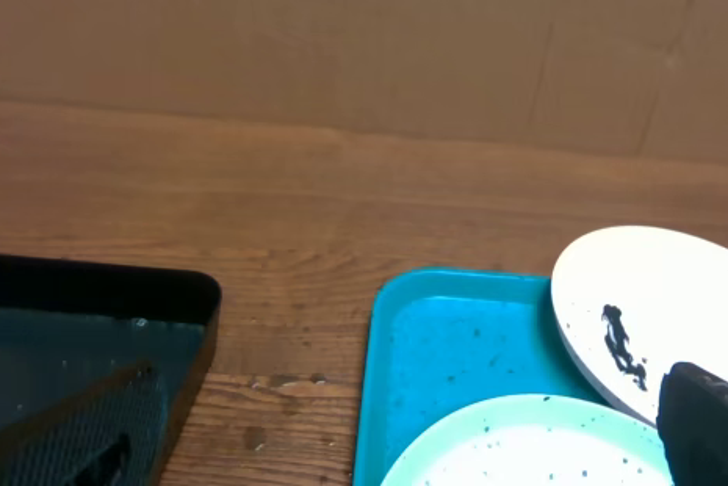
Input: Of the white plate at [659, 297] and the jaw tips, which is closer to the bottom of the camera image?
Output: The jaw tips are nearer the bottom of the camera image than the white plate at [659, 297].
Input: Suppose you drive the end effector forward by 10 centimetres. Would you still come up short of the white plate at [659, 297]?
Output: Yes.
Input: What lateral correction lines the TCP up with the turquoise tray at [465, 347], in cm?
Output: It's 3.4 centimetres to the right.
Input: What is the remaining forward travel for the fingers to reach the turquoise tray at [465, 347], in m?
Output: About 0.180 metres, forward only.
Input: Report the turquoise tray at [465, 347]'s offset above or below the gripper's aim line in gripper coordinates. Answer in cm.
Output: Move the gripper 15.1 centimetres down.
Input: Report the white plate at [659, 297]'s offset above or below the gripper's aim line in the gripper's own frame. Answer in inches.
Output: Move 5.8 inches down.
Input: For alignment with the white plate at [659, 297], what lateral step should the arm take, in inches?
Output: Close to 7.0 inches to the right.
